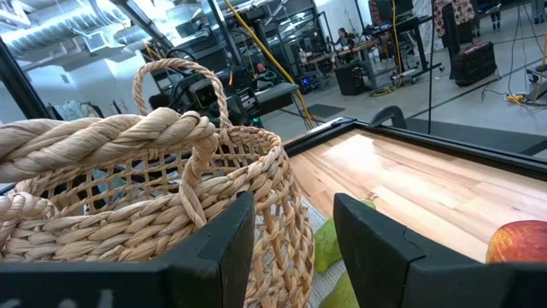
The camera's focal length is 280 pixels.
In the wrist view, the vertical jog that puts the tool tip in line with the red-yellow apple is 7.7 cm down.
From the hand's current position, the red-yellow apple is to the right.
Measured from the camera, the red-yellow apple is 20.3 cm away.
